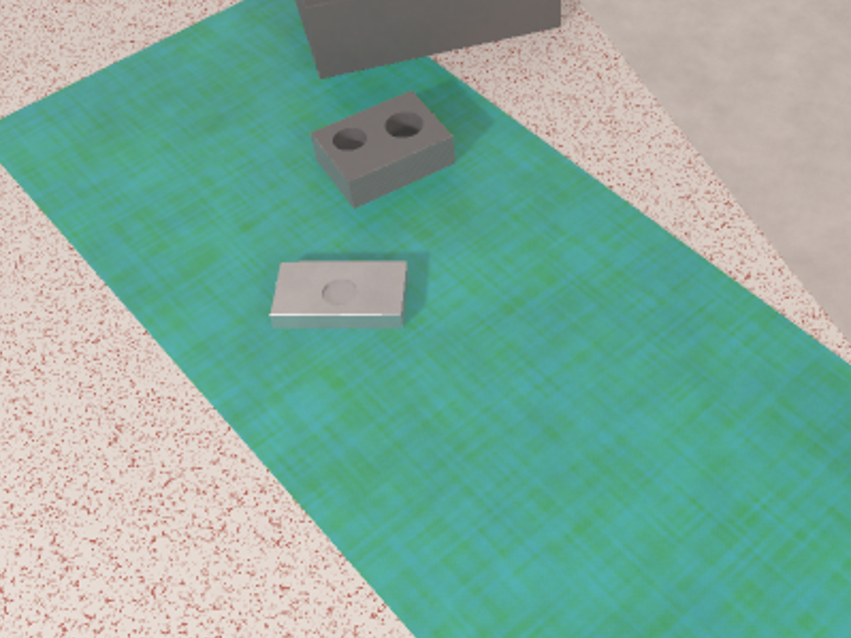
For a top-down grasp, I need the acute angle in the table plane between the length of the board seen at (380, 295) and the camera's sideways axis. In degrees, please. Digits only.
4
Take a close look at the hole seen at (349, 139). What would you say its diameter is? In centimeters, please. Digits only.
2.0
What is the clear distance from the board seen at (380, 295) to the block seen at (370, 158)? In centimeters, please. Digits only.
5.0
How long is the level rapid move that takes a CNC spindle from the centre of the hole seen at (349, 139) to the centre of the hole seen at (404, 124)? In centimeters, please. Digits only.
3.3
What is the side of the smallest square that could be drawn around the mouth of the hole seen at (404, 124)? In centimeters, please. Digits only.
2.3
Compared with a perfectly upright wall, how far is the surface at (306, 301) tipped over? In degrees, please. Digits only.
90
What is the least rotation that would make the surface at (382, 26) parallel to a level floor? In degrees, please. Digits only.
90
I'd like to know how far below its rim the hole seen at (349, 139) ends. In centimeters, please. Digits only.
1.0
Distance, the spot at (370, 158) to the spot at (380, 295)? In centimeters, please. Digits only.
9.5
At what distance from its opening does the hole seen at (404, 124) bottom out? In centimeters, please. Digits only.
1.7
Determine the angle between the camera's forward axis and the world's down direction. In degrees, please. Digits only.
39
